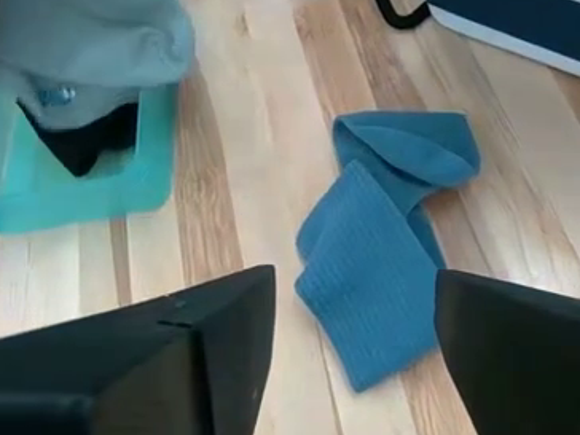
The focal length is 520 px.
- Which is nearer in depth, point 548,23 or the black cloth at pixel 83,141?
- point 548,23
- Checking: how far is the table at pixel 327,410 from my camera right now (mm)?
- 328 mm
- Which has more distance from the camera: point 309,137 or point 37,40?
- point 309,137
- Point 70,257 closer than 840 mm to the lens?
- yes
- Tell me if point 297,169 is farther away than point 520,198.
- yes
